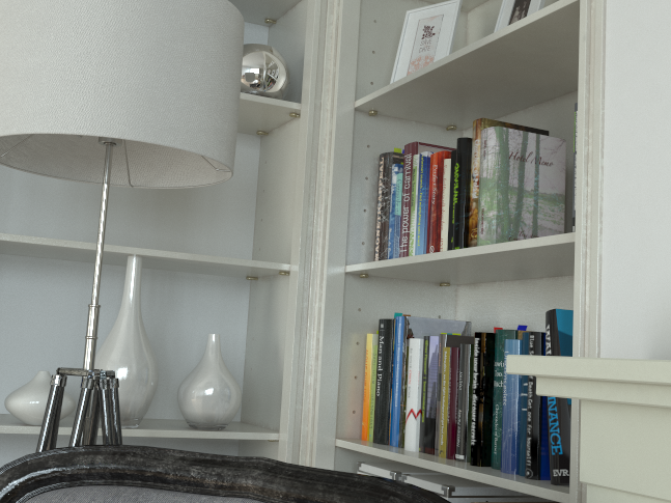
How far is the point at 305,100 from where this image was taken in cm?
228

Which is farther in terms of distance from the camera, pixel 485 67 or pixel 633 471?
pixel 485 67

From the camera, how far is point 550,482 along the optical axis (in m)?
1.57

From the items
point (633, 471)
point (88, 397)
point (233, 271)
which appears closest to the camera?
point (633, 471)

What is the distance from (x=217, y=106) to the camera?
57.7 inches

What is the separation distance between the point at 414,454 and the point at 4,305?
1.09 meters

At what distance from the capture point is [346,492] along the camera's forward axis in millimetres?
1150

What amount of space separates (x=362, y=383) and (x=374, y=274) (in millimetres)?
265

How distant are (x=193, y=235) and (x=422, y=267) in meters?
0.77

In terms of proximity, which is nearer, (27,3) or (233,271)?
(27,3)

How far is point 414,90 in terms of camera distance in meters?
2.10

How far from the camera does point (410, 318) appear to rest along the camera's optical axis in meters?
2.08

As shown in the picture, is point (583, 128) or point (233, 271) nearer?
point (583, 128)

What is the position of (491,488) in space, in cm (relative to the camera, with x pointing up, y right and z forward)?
(-47, 31, 185)

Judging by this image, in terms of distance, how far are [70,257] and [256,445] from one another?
679 mm

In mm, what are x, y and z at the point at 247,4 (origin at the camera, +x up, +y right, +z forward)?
(674, -241, 2489)

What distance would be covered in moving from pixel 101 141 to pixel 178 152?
235mm

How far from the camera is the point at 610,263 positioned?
1.34 meters

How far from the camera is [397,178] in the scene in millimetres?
2205

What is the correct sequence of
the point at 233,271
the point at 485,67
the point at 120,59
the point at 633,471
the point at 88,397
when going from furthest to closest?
the point at 233,271
the point at 485,67
the point at 88,397
the point at 120,59
the point at 633,471

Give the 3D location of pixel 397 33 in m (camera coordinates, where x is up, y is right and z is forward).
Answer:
(0.56, 0.16, 2.36)

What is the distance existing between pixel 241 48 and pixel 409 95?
2.19 ft

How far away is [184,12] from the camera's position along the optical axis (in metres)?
1.41
